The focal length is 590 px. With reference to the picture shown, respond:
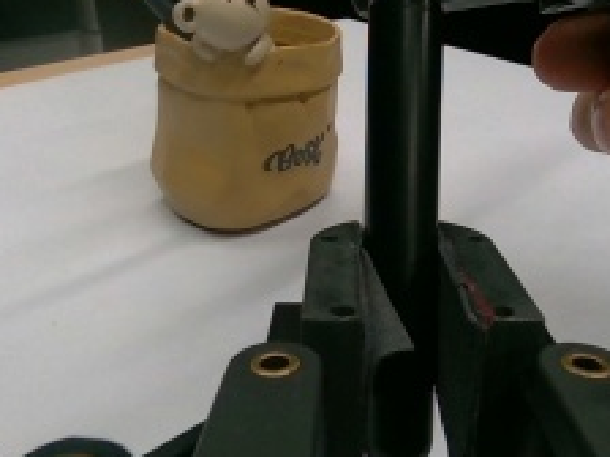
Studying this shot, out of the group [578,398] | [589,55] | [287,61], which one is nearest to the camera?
[578,398]

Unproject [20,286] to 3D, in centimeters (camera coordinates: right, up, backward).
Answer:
(-10.5, -2.2, -22.3)

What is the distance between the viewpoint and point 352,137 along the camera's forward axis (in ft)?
1.150

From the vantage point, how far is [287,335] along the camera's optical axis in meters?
0.084

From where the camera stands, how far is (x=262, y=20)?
21.1cm

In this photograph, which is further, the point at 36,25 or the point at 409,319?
the point at 36,25

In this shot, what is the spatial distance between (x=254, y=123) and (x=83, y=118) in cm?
17.8

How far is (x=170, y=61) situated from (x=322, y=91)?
0.201 ft

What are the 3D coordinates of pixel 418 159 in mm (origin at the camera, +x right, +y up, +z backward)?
(16, 10, -83)

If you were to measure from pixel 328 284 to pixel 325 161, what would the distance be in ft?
0.604

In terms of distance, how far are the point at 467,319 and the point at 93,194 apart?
0.242m

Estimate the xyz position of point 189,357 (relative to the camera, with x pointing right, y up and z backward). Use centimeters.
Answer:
(-3.7, -4.2, -19.3)

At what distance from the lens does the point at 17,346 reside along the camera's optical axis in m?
0.196

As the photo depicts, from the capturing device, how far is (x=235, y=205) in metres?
0.246

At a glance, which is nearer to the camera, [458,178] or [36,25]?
[458,178]

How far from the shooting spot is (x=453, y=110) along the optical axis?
0.393 meters

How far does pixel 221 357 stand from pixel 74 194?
13.5 cm

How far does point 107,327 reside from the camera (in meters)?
0.205

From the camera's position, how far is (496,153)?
337 millimetres

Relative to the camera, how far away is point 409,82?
0.266 ft

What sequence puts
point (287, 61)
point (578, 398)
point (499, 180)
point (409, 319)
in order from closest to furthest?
point (578, 398)
point (409, 319)
point (287, 61)
point (499, 180)

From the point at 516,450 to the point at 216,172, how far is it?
184mm

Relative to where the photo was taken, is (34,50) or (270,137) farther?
(34,50)
